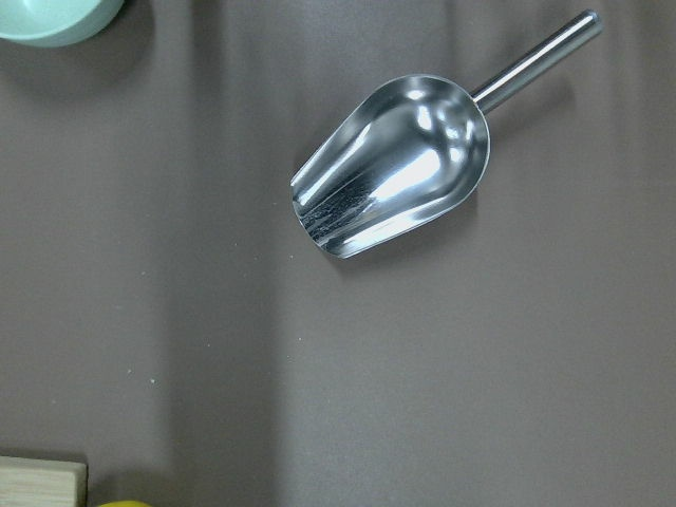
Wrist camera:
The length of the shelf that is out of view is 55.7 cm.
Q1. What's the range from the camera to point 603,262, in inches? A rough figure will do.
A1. 14

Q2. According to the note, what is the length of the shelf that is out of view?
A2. 55.7 cm

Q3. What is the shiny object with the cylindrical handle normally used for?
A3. It is used for scooping up loose dry goods such as flour, grain or ice.

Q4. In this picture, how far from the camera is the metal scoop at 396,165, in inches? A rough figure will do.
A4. 14

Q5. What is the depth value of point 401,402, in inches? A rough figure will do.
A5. 15

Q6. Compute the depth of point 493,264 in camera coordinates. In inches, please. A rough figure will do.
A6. 15

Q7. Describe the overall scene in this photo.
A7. A shiny metal scoop lies on a plain grey-brown surface. Part of a pale green rounded object shows at the top left corner. A light wooden-looking piece and a bit of something yellow are partly visible at the bottom left.

